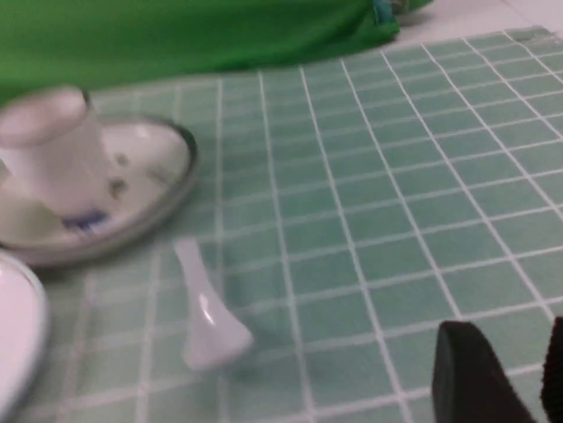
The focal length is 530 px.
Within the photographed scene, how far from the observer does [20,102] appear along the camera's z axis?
0.44m

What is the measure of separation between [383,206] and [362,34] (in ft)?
1.03

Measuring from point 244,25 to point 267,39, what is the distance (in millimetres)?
31

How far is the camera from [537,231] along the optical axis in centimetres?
34.5

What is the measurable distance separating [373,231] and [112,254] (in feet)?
0.65

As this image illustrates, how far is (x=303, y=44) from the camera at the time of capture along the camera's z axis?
63.0 centimetres

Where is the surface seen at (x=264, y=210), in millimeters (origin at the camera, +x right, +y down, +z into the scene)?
(-13, -1, 419)

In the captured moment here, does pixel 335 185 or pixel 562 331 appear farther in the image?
pixel 335 185

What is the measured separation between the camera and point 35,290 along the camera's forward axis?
1.193ft

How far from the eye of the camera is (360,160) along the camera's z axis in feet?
1.47

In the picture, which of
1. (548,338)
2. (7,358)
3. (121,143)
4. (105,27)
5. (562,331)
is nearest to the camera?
(562,331)

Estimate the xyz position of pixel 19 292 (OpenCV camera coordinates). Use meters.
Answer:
(-0.174, 0.054, 0.368)

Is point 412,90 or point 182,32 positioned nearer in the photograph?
point 412,90

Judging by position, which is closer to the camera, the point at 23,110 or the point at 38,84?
the point at 23,110

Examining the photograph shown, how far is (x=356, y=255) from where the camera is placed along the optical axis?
0.36m

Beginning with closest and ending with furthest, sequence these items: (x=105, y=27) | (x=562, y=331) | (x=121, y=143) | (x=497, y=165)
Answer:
(x=562, y=331)
(x=497, y=165)
(x=121, y=143)
(x=105, y=27)

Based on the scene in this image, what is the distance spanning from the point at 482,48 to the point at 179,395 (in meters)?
0.49

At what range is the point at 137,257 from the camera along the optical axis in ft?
1.32

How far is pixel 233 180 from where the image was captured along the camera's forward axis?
45.8 centimetres

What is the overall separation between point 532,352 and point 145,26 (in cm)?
53.7

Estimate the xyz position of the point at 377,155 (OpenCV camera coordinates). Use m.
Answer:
(0.082, -0.048, 0.450)

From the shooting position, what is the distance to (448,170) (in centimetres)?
41.6

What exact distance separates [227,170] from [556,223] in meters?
0.27
